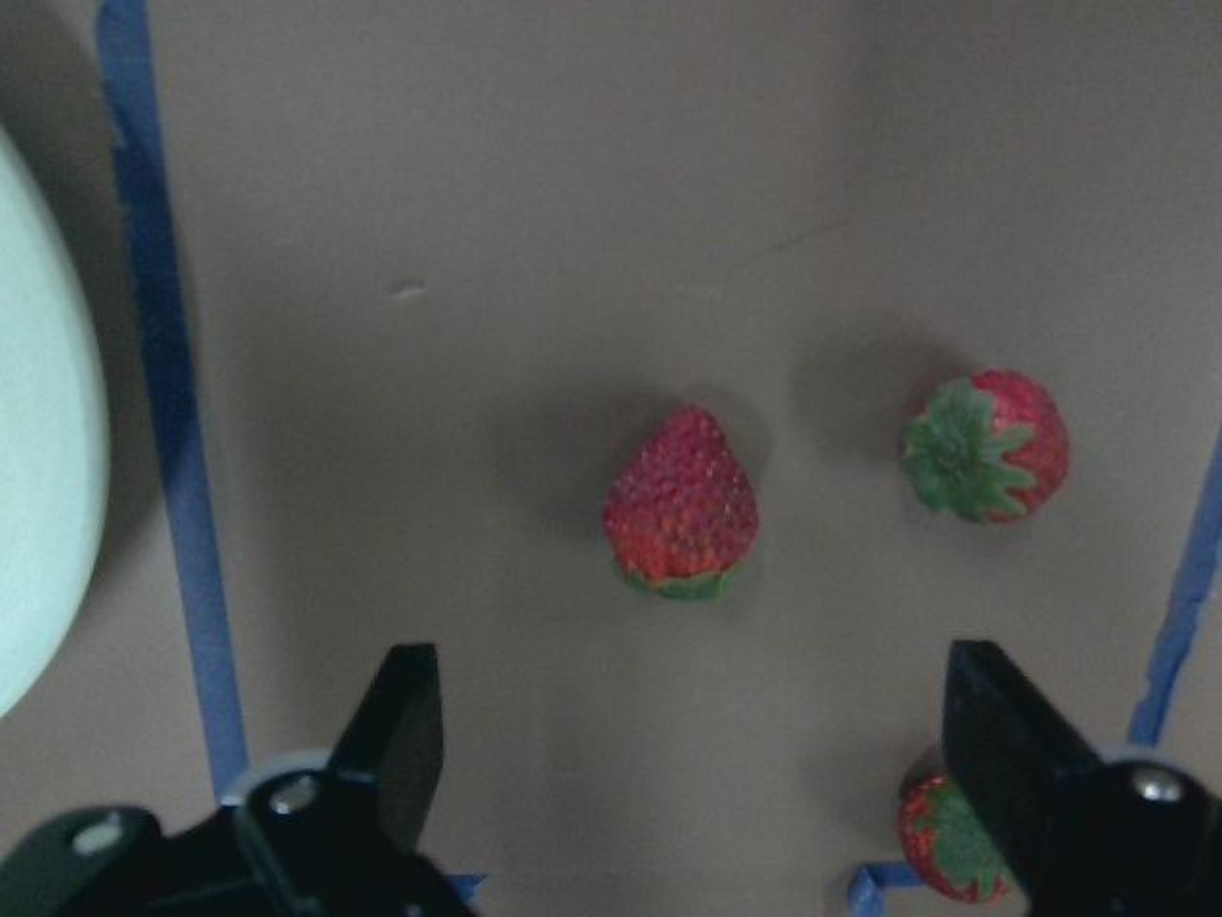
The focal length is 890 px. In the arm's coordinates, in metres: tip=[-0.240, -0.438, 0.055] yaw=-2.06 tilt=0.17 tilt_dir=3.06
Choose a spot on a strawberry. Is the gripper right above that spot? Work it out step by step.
Strawberry: pixel (680, 520)
Going straight down, the gripper lands at: (676, 601)
Gap right in the picture ≈ 0.001 m
Gap up in the picture ≈ 0.017 m
Picture right, in the arm's axes = (cos(yaw), sin(yaw)) = (cos(-2.06), sin(-2.06)) = (-0.470, -0.883)
Picture up, in the arm's axes = (-sin(yaw), cos(yaw)) = (0.883, -0.470)
Move = gap right × picture right + gap up × picture up = 0.001 × (-0.470, -0.883) + 0.017 × (0.883, -0.470) = (0.015, -0.009) m
Target = tip + move = (-0.240, -0.438) + (0.015, -0.009) = (-0.225, -0.447) m
Distance to move = √(0.015² + (-0.009)²) = 0.017 m
Lined up (within 0.02 m)? 0.017 < 0.02, so yes
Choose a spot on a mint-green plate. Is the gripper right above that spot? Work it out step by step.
Mint-green plate: pixel (52, 396)
Going straight down, the gripper lands at: (676, 601)
Gap right in the picture ≈ -0.120 m
Gap up in the picture ≈ 0.045 m
Picture right, in the arm's axes = (cos(yaw), sin(yaw)) = (cos(-2.06), sin(-2.06)) = (-0.470, -0.883)
Picture up, in the arm's axes = (-sin(yaw), cos(yaw)) = (0.883, -0.470)
Move = gap right × picture right + gap up × picture up = -0.120 × (-0.470, -0.883) + 0.045 × (0.883, -0.470) = (0.096, 0.085) m
Target = tip + move = (-0.240, -0.438) + (0.096, 0.085) = (-0.144, -0.353) m
Distance to move = √(0.096² + 0.085²) = 0.128 m
Lined up (within 0.02 m)? 0.128 ≥ 0.02, so no
